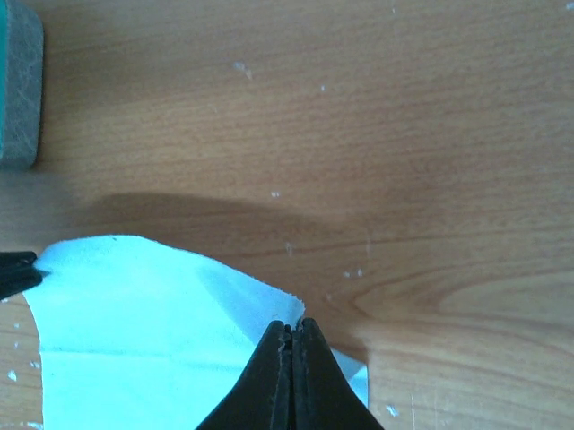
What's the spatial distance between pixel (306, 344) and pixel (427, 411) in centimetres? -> 6.8
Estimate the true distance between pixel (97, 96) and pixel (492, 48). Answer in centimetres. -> 14.2
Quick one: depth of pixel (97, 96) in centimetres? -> 13.8
